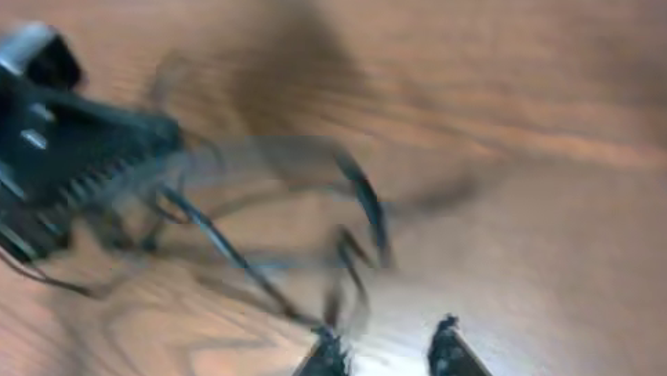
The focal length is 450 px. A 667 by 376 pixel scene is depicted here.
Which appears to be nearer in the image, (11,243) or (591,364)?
(11,243)

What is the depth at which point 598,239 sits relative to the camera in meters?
0.279

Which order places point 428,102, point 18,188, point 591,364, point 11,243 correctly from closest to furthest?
point 18,188 < point 11,243 < point 591,364 < point 428,102

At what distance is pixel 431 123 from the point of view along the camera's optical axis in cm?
35.3

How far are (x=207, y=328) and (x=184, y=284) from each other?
0.051 m

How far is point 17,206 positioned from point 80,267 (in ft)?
1.059

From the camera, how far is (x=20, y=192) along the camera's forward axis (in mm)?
223

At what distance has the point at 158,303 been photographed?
0.450m

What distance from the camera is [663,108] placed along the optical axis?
27.7 centimetres

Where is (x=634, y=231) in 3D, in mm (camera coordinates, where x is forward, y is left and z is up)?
(270, -193, -28)

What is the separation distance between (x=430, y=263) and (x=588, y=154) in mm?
135

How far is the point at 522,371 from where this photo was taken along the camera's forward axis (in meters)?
0.284

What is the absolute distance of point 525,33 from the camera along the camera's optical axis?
0.332 meters

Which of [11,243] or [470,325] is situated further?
[470,325]

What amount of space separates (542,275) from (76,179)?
283mm

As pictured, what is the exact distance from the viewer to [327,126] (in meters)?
0.398

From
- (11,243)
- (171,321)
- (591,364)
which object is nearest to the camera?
(11,243)

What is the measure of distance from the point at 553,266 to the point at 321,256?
18.0 cm

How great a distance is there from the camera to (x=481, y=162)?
0.327 metres

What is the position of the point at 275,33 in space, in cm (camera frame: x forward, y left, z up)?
(45.0, 5.5, 15.0)

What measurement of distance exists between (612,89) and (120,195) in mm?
317

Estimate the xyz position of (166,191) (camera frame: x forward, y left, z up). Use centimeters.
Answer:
(47.5, 17.0, -0.4)

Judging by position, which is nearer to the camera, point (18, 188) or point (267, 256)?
point (18, 188)
